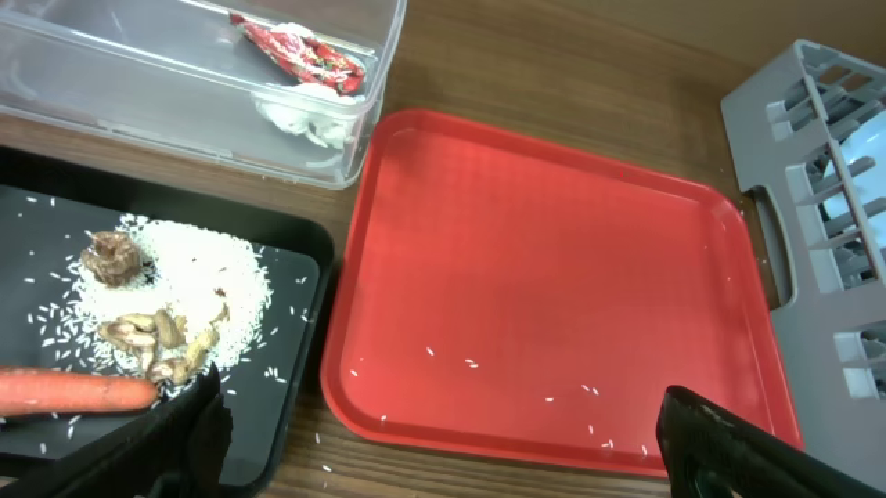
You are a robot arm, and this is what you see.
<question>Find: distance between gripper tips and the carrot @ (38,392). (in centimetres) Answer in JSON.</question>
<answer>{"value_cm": 28.2}</answer>
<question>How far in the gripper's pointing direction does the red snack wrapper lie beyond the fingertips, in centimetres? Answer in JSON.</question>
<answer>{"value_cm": 39.2}</answer>
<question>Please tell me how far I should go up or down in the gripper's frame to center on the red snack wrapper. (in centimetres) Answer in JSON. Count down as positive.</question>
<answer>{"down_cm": -4.7}</answer>
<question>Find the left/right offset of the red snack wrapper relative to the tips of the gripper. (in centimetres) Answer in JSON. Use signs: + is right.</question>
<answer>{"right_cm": -12.8}</answer>
